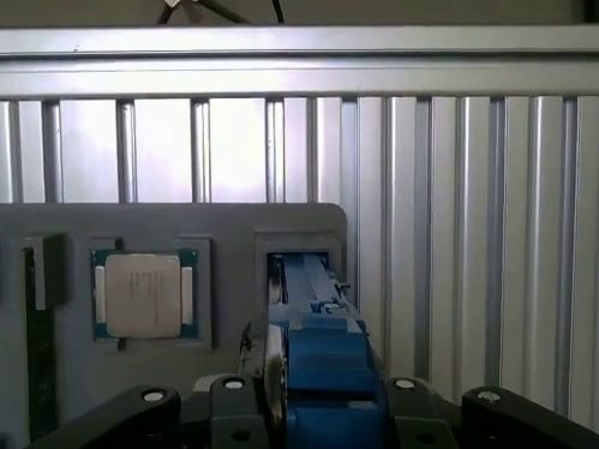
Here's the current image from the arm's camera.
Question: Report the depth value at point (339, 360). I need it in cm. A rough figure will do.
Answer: 11 cm

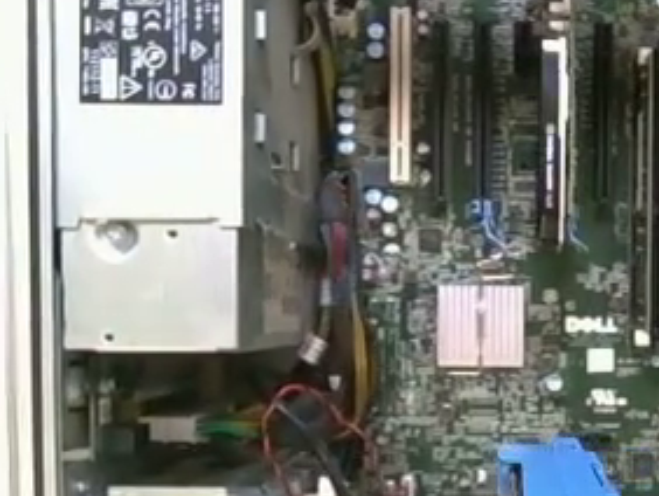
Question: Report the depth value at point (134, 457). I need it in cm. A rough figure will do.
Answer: 37 cm

